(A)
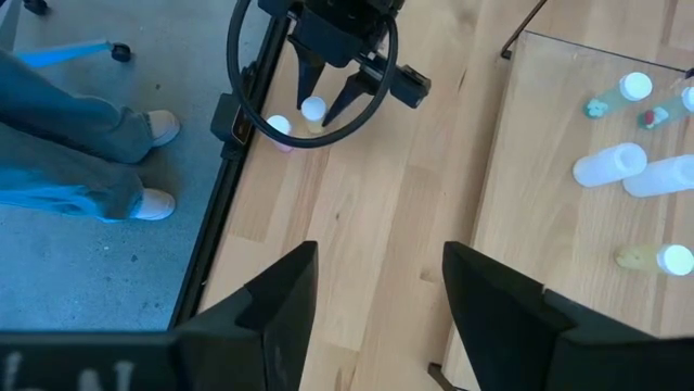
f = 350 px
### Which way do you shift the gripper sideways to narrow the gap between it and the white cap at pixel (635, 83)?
right

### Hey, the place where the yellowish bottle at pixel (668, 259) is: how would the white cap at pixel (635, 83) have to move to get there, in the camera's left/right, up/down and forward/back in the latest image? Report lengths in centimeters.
right: 0.8; down: 16.6; back: 2.6

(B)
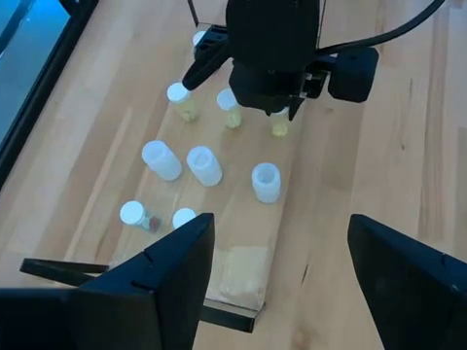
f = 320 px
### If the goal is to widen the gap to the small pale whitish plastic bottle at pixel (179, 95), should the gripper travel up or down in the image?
down

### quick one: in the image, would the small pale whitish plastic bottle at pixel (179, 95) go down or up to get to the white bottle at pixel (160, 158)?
down

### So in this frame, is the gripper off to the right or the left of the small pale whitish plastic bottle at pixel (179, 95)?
right

